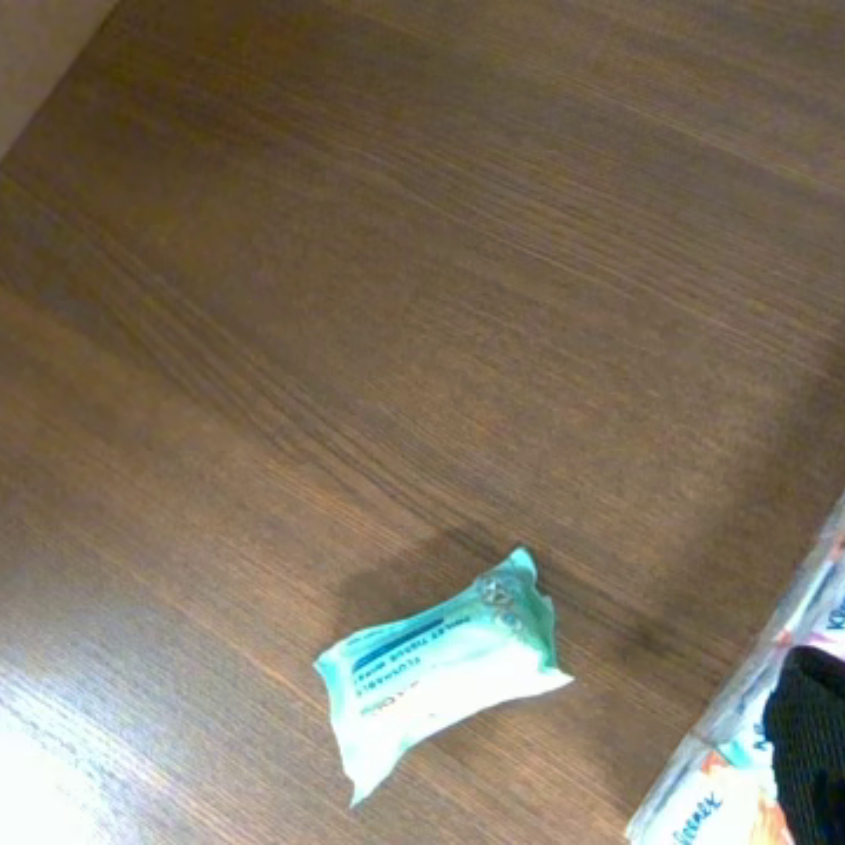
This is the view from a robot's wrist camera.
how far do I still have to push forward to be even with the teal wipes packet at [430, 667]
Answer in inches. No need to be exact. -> 7in
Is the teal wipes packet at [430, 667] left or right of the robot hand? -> right
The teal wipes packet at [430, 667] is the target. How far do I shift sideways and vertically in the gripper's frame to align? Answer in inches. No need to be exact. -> right by 1in, down by 7in
